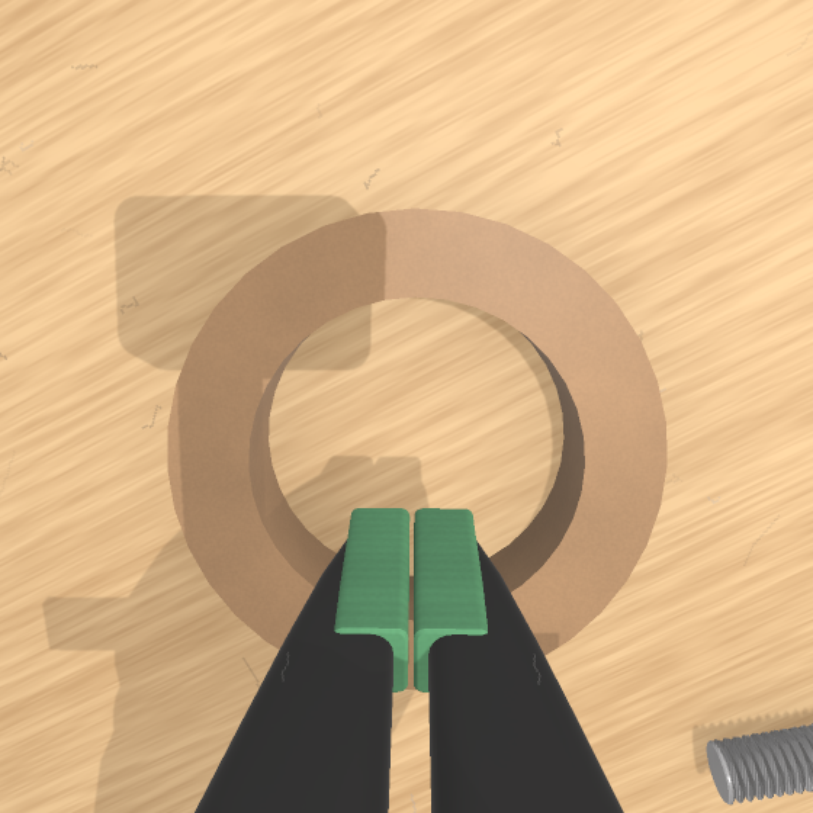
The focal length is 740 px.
the roll of tape at (436, 263) depth from viewpoint:
157 mm
forward TCP travel left to point (41, 806):
36 mm
TCP centering move for point (41, 806):
left 108 mm; down 115 mm
wrist-cam gripper alignment to the roll of tape at (436, 263):
right 5 mm; up 42 mm
point (485, 9) approach depth from the jaw tips:
73 mm
end effector to point (48, 293) axial:
61 mm
side offset from the jaws to point (48, 293):
left 90 mm
